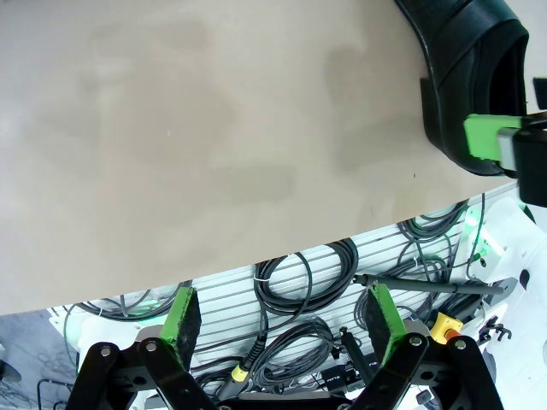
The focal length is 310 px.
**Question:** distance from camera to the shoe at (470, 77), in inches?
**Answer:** 6.3 inches

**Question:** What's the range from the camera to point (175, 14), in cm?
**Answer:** 17.1 centimeters

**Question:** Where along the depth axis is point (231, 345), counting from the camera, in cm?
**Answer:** 56.2 centimeters

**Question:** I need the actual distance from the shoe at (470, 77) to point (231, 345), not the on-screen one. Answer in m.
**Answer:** 0.577 meters

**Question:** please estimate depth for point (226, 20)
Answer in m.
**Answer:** 0.180 meters

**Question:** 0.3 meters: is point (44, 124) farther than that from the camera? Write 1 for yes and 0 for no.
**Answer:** 0

